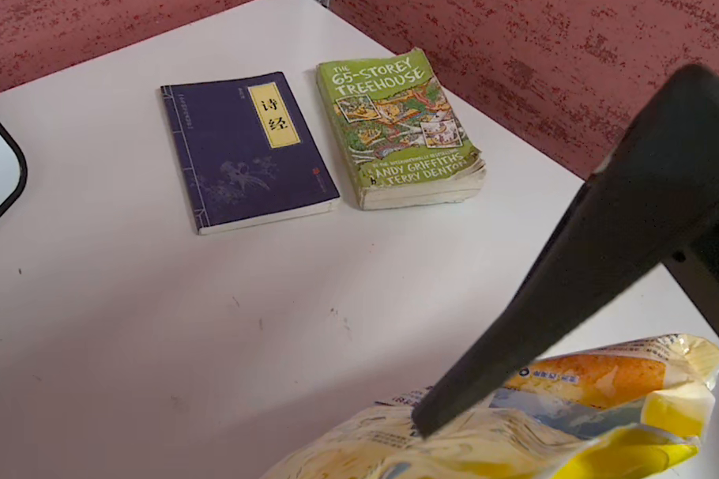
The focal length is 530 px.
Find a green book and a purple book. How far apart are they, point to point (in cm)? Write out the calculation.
Green book: pixel (415, 160), depth ~ 53.5 cm
Purple book: pixel (257, 177), depth ~ 50.2 cm
Difference in the image plane ~ 15.2 cm
Depth difference = 53.5 - 50.2 = 3.3 cm
Total distance = sqrt(difference in the image plane**2 + depth difference**2) = sqrt(15.2**2 + 3.3**2) = 15.6 cm
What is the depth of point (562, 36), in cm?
63.7
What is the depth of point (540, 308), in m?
0.099
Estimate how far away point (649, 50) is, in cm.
58.7
